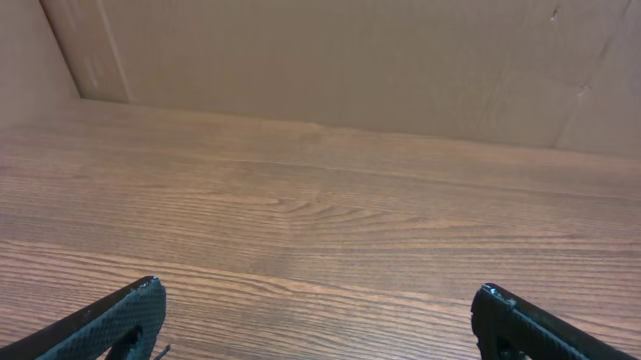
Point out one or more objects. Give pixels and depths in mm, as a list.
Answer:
- brown cardboard wall (350, 60): 549 mm

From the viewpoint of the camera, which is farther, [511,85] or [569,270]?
[511,85]

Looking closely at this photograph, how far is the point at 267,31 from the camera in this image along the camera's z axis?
536mm

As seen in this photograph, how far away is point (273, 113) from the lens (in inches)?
24.47

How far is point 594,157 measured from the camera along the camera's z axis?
0.578 meters

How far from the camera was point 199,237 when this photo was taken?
344 mm

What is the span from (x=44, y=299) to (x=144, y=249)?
0.273ft

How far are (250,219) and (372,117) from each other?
33.1cm

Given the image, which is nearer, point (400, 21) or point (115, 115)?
point (400, 21)

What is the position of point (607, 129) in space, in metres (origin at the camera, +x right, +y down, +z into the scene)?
(0.505, -0.091, 0.567)

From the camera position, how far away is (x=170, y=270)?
30.5 centimetres

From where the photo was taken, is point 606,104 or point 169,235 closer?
point 169,235

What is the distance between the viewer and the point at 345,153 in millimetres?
526

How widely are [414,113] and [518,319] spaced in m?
0.551

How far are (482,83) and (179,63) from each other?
0.531m

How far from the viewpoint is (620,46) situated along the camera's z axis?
0.493m

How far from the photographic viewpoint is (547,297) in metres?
0.308

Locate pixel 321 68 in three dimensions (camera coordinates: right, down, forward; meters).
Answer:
(-0.001, -0.194, 0.562)
